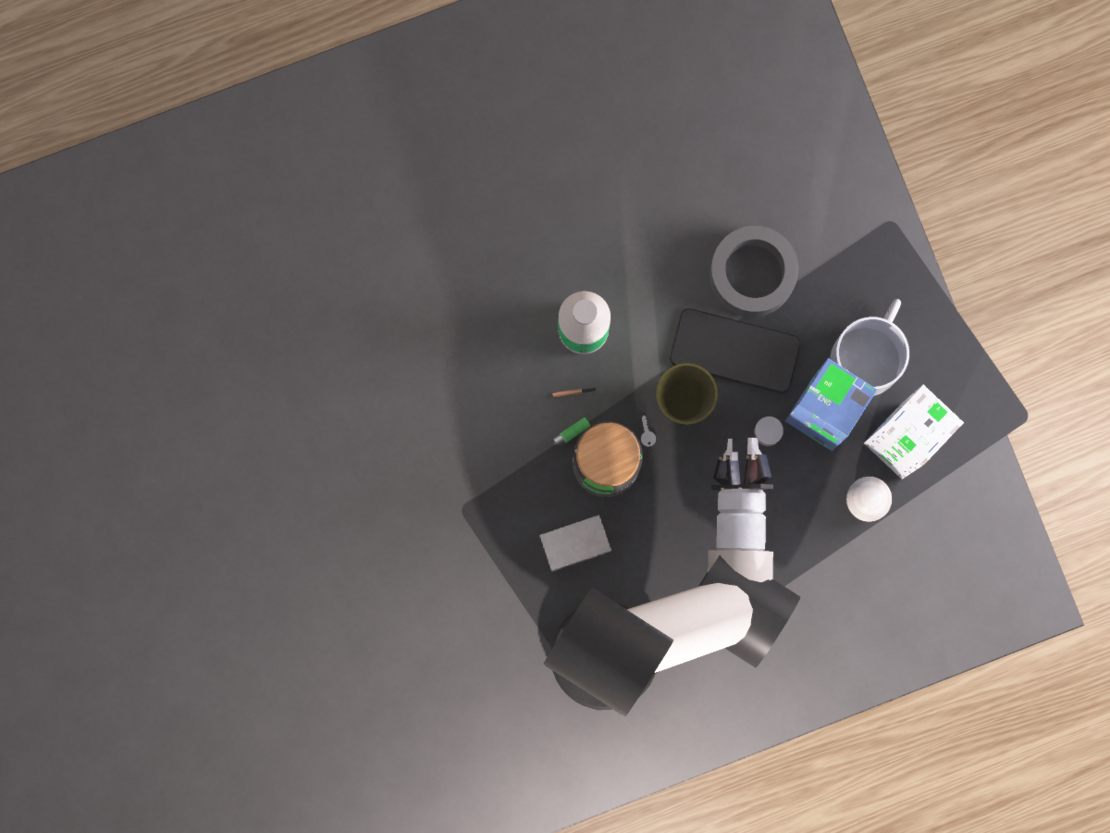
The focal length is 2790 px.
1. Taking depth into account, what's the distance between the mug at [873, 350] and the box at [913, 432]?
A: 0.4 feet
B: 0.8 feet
B
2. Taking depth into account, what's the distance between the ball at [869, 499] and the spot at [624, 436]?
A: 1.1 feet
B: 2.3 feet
A
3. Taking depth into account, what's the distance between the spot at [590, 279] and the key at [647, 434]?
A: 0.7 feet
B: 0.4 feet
A
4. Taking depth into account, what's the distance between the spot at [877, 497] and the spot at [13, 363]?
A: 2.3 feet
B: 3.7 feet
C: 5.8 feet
B
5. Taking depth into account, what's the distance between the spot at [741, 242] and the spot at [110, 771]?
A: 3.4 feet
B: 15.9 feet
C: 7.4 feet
A
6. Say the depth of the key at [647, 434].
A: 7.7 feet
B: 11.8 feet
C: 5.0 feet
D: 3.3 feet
B
